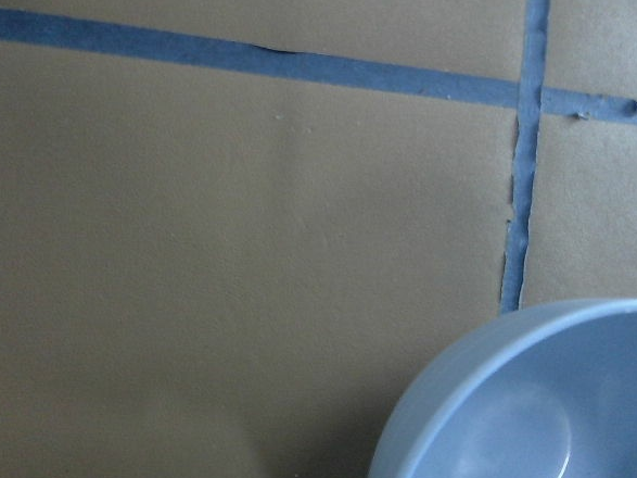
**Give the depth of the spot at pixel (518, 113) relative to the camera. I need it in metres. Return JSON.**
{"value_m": 0.186}

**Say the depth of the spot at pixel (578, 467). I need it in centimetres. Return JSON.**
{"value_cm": 18.1}

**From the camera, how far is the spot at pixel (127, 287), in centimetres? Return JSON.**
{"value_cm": 16.0}

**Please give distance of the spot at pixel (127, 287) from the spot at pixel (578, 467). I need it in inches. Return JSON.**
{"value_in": 6.7}

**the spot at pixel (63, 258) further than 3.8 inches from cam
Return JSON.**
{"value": true}

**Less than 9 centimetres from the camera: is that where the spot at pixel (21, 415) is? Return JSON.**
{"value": false}

